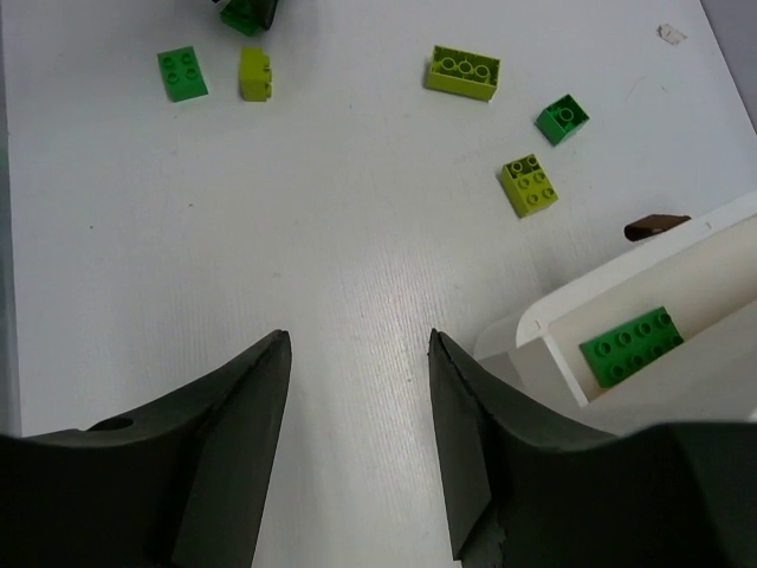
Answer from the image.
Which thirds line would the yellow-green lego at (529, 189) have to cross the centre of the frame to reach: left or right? Left.
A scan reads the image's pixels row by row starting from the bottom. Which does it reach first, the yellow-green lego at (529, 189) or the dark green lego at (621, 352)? The dark green lego.
